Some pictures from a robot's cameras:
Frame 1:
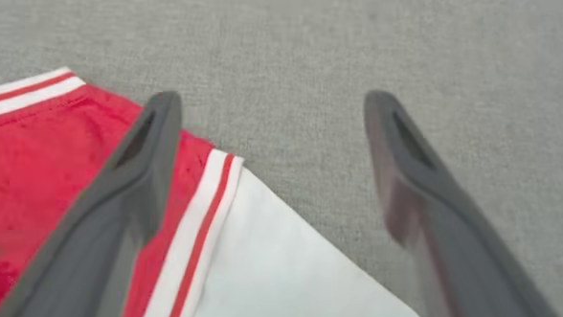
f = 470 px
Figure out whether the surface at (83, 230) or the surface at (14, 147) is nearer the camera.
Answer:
The surface at (83, 230).
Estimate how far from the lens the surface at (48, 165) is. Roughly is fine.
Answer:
About 22cm.
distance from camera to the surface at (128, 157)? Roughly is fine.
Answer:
About 9cm.
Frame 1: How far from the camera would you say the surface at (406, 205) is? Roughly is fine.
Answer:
About 9cm.
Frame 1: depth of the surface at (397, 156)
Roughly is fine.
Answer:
About 9cm.
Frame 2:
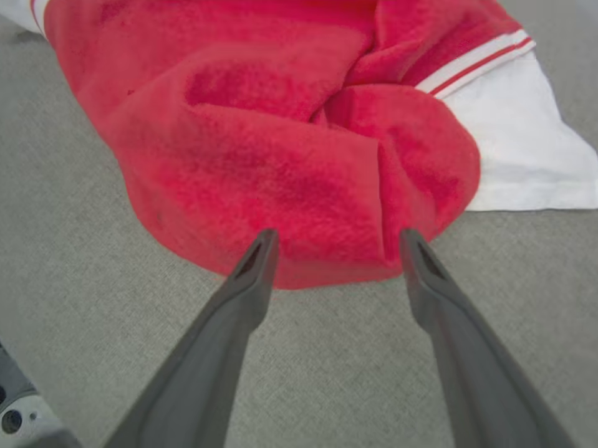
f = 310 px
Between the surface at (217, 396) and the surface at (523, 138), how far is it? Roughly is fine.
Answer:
About 22cm.
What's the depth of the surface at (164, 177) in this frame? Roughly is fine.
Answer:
About 14cm.
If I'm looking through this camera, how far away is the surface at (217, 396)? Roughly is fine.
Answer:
About 7cm.
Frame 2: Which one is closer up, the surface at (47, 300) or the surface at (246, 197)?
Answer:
The surface at (246, 197).
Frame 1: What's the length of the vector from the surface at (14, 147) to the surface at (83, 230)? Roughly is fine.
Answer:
About 17cm.
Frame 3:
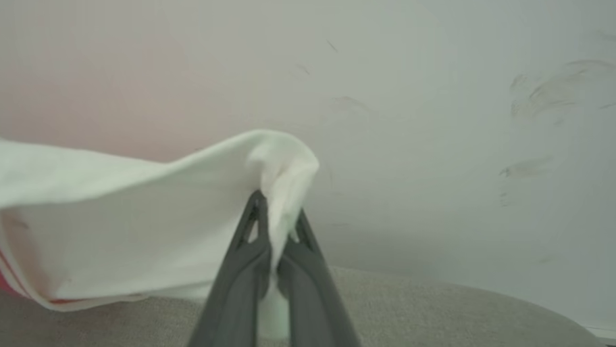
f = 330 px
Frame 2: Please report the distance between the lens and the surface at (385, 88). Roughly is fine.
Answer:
About 16cm.
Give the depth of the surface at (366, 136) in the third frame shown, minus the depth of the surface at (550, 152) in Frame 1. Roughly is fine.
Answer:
10cm.
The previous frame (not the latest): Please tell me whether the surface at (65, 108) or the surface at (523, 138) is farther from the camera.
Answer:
The surface at (65, 108).
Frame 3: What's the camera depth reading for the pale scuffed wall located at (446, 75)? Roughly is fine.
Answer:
About 33cm.
